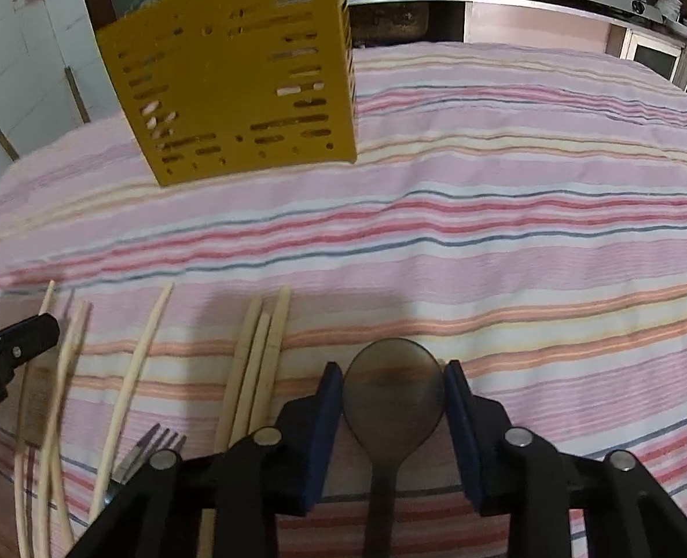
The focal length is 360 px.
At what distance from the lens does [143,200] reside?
0.756 feet

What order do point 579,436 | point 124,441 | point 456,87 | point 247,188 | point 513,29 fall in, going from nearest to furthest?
1. point 579,436
2. point 124,441
3. point 247,188
4. point 456,87
5. point 513,29

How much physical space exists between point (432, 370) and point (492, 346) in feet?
0.10

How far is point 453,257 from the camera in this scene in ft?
0.52

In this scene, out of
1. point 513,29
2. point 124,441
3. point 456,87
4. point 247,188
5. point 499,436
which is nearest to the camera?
point 499,436

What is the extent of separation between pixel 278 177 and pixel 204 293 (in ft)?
0.29

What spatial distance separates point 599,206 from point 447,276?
10.8cm

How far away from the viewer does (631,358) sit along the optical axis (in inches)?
4.40

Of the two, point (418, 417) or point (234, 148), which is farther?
point (234, 148)

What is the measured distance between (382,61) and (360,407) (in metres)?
0.32

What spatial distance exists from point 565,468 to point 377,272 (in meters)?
0.11

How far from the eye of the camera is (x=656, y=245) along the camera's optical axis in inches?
5.50

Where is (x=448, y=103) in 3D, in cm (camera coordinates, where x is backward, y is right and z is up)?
(-24.3, 7.7, 13.6)

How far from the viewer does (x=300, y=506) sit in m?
0.07

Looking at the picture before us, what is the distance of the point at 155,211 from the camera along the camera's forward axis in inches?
8.58

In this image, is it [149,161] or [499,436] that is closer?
[499,436]

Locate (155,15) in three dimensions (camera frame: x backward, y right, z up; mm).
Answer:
(-138, -111, 144)

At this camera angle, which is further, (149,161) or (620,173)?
(149,161)

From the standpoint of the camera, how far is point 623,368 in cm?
11.0

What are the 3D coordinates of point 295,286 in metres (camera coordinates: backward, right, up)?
(-0.162, -0.022, -0.003)

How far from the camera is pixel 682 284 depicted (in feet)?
0.40

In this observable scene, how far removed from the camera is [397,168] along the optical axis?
0.20 m

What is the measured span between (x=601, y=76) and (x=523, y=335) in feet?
1.14
